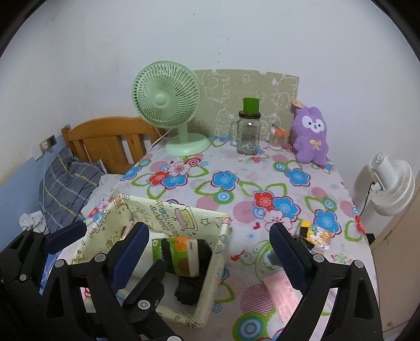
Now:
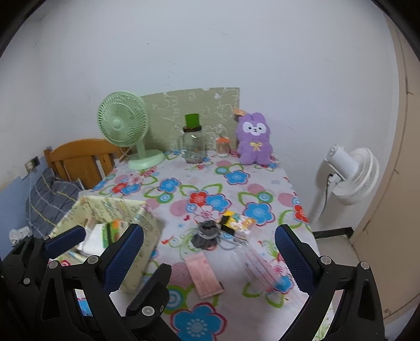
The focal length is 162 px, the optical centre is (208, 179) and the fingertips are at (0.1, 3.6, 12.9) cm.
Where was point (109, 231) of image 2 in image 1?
[167, 251]
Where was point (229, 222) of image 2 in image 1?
[308, 234]
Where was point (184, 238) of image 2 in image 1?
[258, 252]
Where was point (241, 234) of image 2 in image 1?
[320, 249]
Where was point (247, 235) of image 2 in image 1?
[326, 251]
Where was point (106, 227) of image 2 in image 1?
[160, 243]
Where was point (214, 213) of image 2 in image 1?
[285, 221]
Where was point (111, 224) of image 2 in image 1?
[172, 242]
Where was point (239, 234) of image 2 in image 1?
[318, 249]
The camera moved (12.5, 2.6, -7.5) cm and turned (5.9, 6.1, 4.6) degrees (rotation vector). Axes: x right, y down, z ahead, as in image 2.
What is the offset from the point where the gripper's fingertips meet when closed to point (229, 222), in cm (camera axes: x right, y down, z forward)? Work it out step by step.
Match in image 1: (308, 234)
Lens distortion: too large to triangulate
Estimated depth ≈ 32.9 cm
Right of the camera = (x - centre x) · depth / focal length = (229 - 208) · 32.9 / 162 = 4.3 cm
Down from the camera = (y - centre y) · depth / focal length = (222 - 179) · 32.9 / 162 = 8.7 cm
From the fingertips = (right, down, depth) - fingertips = (4.3, 8.7, 32.9) - (0.1, 3.6, 12.9) = (4.2, 5.1, 20.0) cm
Between the fingers? no
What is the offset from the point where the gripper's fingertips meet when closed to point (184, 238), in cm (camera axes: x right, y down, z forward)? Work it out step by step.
Match in image 1: (258, 252)
Lens distortion: too large to triangulate
Estimated depth ≈ 32.9 cm
Right of the camera ≈ -5.2 cm
Down from the camera ≈ 12.5 cm
From the fingertips = (right, down, depth) - fingertips = (-5.2, 12.5, 32.9) - (0.1, 3.6, 12.9) = (-5.3, 8.9, 20.0) cm
Between the fingers? no
